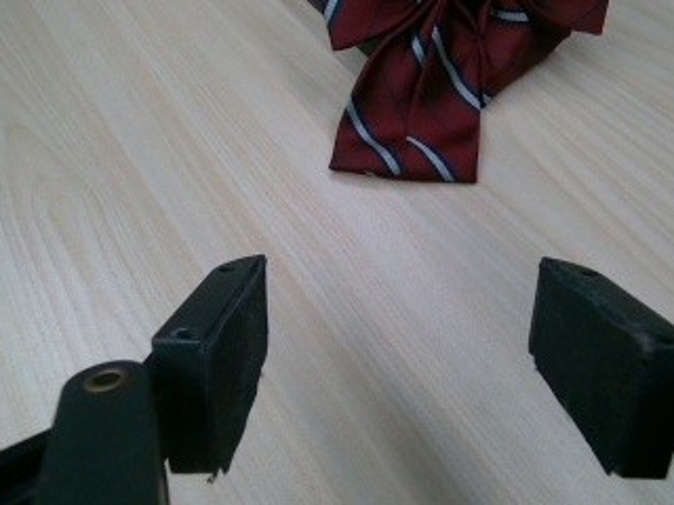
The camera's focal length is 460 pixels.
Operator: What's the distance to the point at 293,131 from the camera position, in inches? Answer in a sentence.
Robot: Relative to the camera, the point at 293,131 sits at a depth of 8.3 inches.
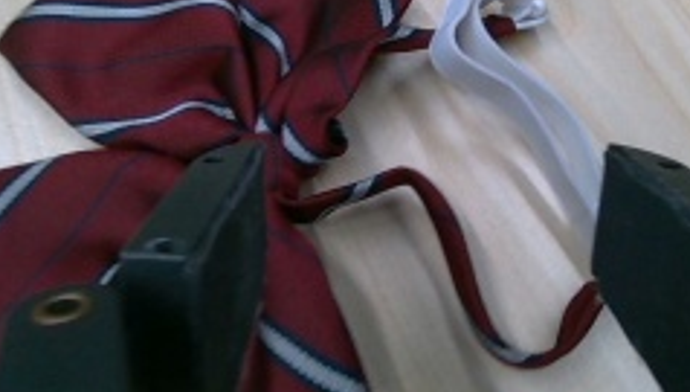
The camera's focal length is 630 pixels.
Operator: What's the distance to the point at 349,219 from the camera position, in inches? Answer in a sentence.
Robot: Relative to the camera, the point at 349,219 sits at a depth of 6.4 inches.
